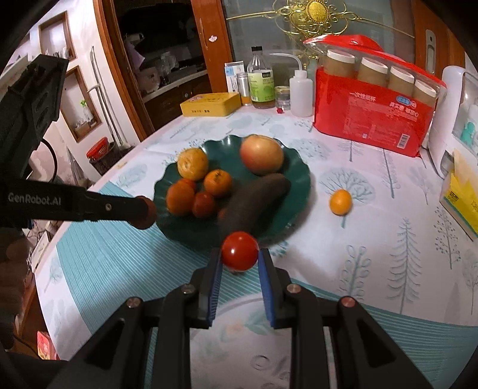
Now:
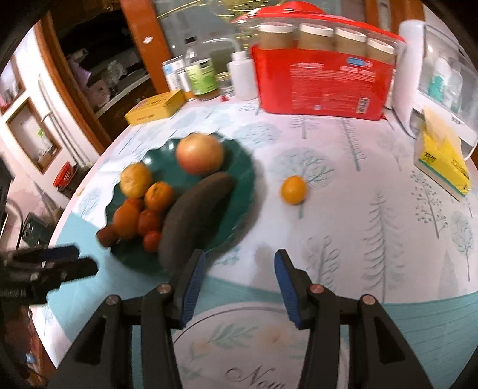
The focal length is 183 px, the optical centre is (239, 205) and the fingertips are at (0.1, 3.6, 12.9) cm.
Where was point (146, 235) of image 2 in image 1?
[200, 215]
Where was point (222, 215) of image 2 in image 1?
[276, 211]
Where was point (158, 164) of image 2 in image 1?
[215, 154]
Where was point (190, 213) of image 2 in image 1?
[255, 201]
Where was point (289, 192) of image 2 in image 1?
[337, 203]
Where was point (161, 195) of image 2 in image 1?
[222, 182]
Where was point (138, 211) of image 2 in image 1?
[194, 192]
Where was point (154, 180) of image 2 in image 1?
[210, 168]
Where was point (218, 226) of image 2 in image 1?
[272, 220]
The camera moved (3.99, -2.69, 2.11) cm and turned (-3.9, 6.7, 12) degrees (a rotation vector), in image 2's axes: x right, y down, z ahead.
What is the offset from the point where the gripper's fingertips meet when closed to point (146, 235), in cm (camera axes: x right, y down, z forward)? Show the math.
Match in image 1: (200, 215)
Lens distortion: too large to triangulate
Estimated depth ≈ 19.8 cm
Right of the camera ≈ -11.2 cm
Down from the camera ≈ 3.6 cm
From the fingertips = (right, down, depth) − fingertips = (-11.2, 3.6, 19.8) − (0.1, 3.6, 12.9) = (-11.3, 0.0, 6.9) cm
Between the fingers? no
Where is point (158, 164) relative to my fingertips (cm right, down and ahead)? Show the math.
Match in image 1: (215, 154)
Lens distortion: too large to triangulate
Estimated depth ≈ 30.3 cm
Right of the camera ≈ -14.7 cm
Down from the camera ≈ -7.6 cm
From the fingertips = (right, down, depth) − fingertips = (-14.7, -7.6, 30.3) − (0.1, 3.6, 12.9) = (-14.8, -11.2, 17.4) cm
Between the fingers? no
